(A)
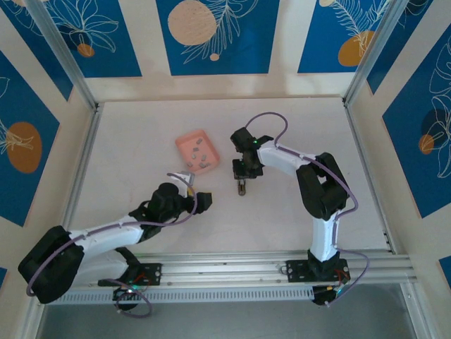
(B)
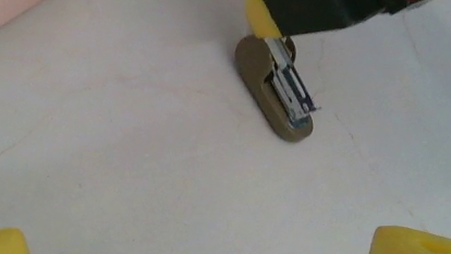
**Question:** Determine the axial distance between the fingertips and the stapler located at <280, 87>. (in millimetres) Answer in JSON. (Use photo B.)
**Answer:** {"result_mm": 149}

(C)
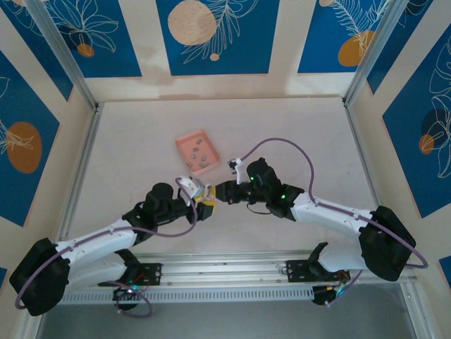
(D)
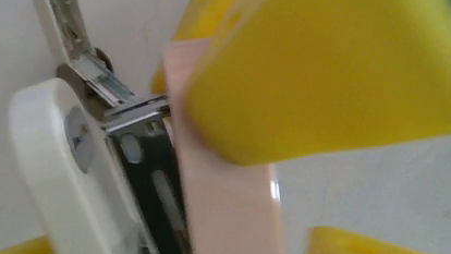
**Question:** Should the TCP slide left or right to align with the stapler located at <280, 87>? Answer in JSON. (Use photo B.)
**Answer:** {"result": "right"}

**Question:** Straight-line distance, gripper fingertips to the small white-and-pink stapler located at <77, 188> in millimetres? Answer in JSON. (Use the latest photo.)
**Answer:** {"result_mm": 40}

